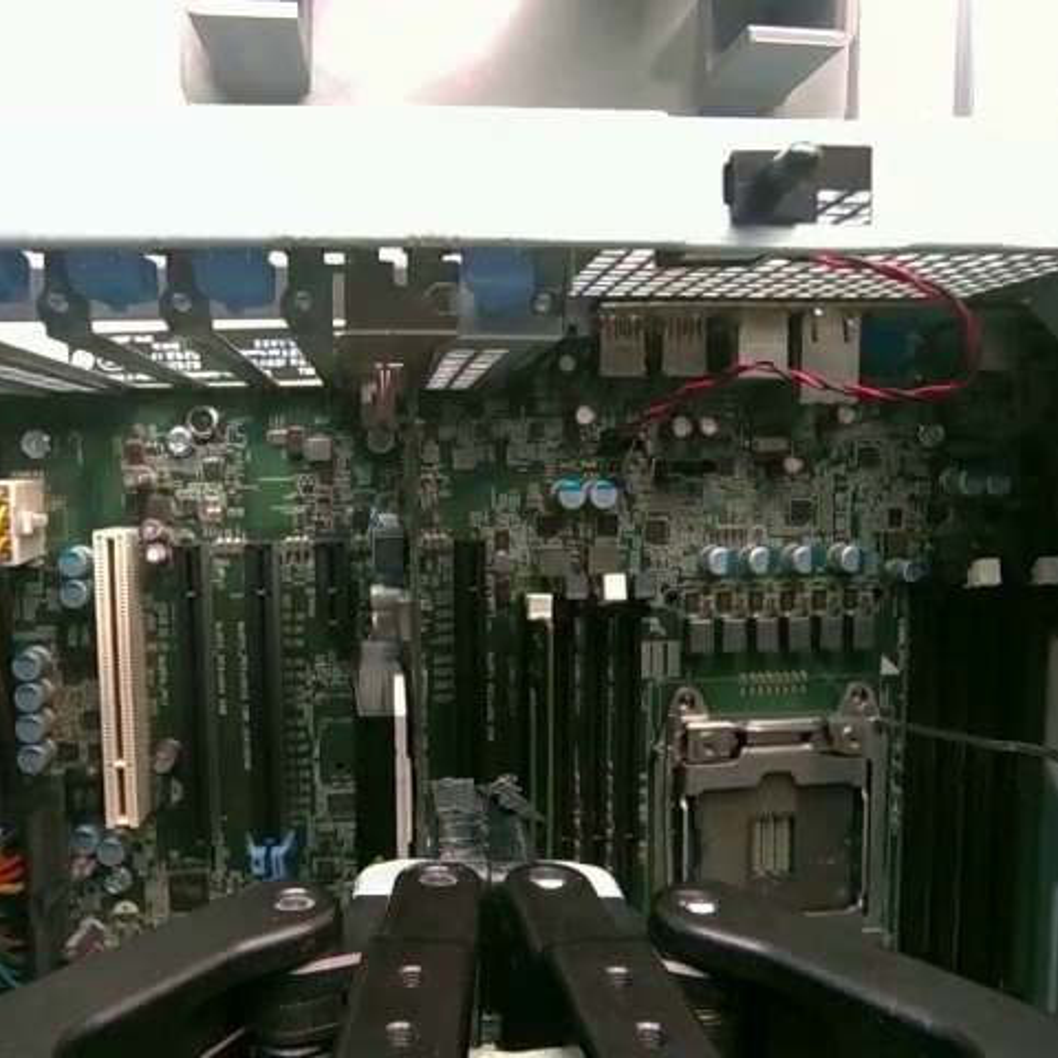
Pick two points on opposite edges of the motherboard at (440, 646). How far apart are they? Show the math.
Real span ~ 27.0 cm
Edges: (15, 660), (903, 631)
Span in pixels = sqrt((903 - 15)**2 + (660 - 631)**2) = 888 px
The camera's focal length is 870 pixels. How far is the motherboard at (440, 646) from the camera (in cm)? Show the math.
Depth = focal length * real span / span in pixels = 870 * 27.0 / 888 = 26.5 cm
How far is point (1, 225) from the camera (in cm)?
10.4
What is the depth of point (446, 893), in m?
0.107
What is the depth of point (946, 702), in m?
0.274
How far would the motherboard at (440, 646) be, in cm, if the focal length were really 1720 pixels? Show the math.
Depth = focal length * real span / span in pixels = 1720 * 27.0 / 888 = 52.3 cm
